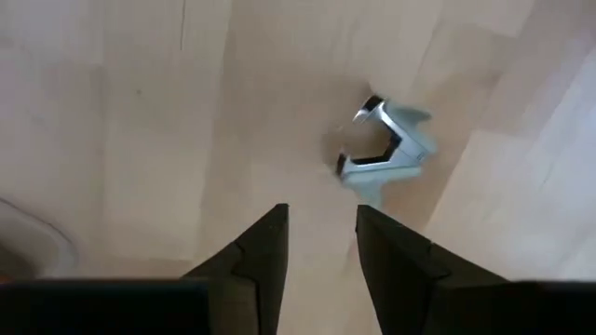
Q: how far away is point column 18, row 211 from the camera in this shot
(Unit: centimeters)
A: The camera is 14.1 cm from point column 18, row 211.
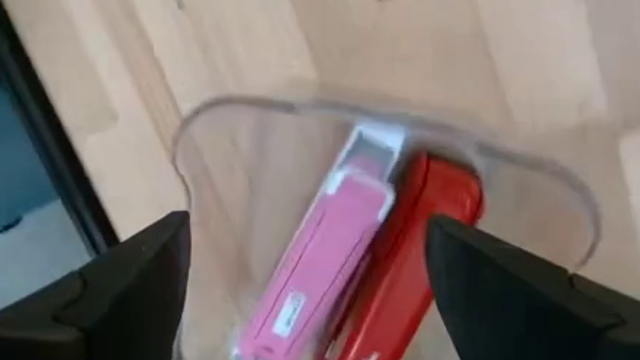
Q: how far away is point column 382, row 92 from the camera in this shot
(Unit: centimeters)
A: The camera is 27.9 cm from point column 382, row 92.
